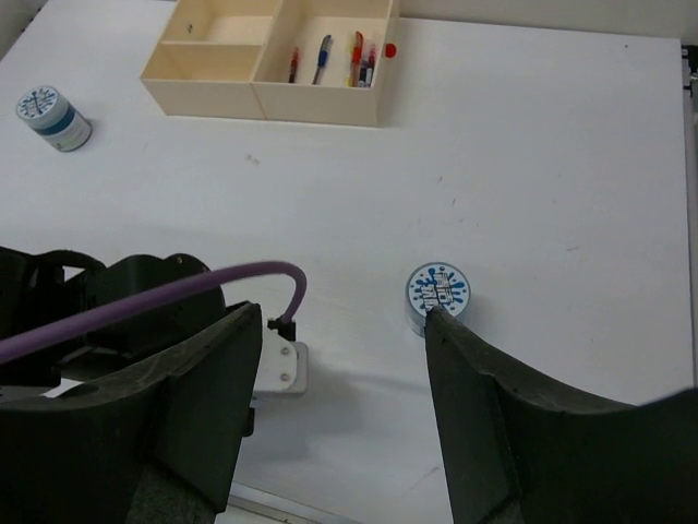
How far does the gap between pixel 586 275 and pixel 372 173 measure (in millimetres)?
287

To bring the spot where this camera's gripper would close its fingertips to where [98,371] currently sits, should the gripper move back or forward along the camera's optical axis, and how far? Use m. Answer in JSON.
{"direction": "forward", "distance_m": 0.119}

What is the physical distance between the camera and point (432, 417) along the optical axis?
1.438ft

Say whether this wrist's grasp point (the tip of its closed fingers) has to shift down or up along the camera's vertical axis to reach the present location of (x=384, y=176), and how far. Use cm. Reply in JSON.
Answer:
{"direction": "up", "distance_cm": 12.8}

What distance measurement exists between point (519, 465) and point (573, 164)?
558 millimetres

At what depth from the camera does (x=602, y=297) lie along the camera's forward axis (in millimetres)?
467

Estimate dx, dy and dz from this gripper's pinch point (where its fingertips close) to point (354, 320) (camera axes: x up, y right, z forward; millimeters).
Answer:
(-51, 1, 340)

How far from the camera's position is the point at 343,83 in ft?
2.079

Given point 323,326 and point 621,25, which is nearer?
point 323,326

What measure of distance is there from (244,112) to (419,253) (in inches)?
13.14

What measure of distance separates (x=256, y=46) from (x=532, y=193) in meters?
0.422

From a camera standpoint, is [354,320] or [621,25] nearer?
[354,320]

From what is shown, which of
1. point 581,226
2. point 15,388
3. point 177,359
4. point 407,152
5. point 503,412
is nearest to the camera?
point 503,412

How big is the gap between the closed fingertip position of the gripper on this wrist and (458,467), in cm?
6.6

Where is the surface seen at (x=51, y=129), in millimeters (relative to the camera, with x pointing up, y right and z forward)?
(185, -440, 605)

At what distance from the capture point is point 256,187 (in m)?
0.581

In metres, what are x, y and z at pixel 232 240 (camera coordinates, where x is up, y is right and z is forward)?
(0.023, -0.162, 0.551)

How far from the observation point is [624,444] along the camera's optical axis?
4.2cm

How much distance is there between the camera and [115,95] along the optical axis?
68.8 cm

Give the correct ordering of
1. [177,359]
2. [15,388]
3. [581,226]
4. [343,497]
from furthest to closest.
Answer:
[581,226] > [343,497] > [15,388] > [177,359]

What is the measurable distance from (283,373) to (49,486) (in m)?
0.268

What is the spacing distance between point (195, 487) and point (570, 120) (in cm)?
61.8

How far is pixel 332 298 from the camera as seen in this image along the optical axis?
19.82 inches

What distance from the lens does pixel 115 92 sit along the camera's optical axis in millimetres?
691

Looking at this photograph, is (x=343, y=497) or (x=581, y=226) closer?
(x=343, y=497)

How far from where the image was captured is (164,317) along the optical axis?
0.240 metres

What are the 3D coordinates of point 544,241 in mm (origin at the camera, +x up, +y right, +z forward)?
(20, 218, 501)
